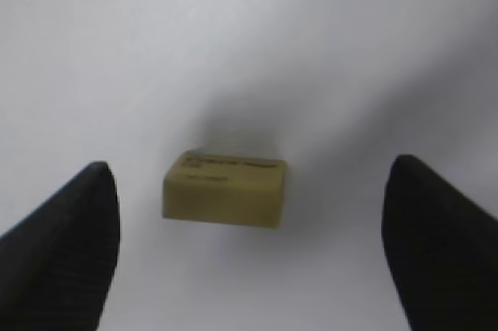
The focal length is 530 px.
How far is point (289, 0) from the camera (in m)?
0.14
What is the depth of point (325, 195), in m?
0.15
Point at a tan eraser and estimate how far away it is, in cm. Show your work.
Position in the image: (210, 189)
Opposite edges: (163, 183), (283, 194)
Size in pixels = sqrt((283 - 163)^2 + (194 - 183)^2) = 121 px
Real size: about 3.2 cm
Depth = focal length * real size / size in pixels = 530 * 3.2 / 121 = 14.0 cm
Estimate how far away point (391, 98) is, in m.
0.15
